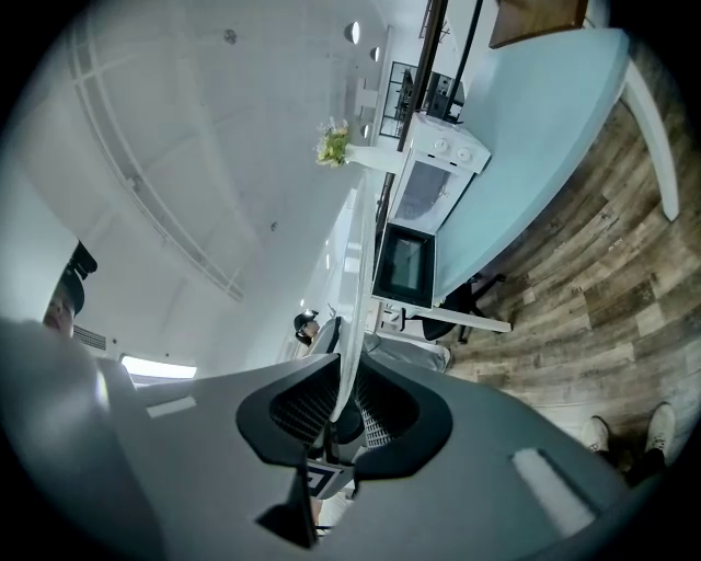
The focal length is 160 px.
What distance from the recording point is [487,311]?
1.048 metres

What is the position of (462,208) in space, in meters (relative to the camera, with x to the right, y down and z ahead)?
(0.399, -0.247, 0.507)

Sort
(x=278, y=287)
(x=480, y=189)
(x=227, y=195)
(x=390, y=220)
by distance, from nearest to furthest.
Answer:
1. (x=480, y=189)
2. (x=390, y=220)
3. (x=227, y=195)
4. (x=278, y=287)

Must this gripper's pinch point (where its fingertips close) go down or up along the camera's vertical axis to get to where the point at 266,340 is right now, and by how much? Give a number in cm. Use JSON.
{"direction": "down", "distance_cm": 118.5}

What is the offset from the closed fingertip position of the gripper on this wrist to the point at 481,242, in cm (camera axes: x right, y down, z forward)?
(36.0, -14.7, 27.4)

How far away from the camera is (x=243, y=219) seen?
2.758 m

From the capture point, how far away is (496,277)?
38.34 inches

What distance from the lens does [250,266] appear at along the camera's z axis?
3348mm

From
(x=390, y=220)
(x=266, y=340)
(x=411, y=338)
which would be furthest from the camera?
(x=266, y=340)

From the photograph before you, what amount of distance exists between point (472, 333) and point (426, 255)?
1004 millimetres

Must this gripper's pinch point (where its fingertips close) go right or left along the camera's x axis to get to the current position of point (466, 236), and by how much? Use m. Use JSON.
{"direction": "right", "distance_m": 0.375}

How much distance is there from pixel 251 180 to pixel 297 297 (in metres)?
2.485

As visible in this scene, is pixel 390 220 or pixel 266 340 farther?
pixel 266 340

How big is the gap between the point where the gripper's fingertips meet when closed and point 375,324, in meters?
1.717

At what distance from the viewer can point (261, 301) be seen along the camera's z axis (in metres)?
3.197

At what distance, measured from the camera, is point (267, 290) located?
331.0cm

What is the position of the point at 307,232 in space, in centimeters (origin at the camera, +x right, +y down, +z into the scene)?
(-110.9, -111.1, 398.9)

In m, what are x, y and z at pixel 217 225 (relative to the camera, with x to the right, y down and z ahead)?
(-2.241, -0.871, 2.260)

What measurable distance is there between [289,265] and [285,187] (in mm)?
1843

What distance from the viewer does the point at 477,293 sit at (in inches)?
42.36

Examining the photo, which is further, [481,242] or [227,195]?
[227,195]

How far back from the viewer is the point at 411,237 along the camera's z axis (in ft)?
2.264

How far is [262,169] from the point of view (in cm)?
268.4

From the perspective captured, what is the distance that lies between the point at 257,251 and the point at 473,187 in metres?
3.884

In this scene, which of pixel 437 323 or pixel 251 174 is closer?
pixel 437 323

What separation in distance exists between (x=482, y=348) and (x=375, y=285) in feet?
3.546

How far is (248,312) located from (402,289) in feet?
11.276
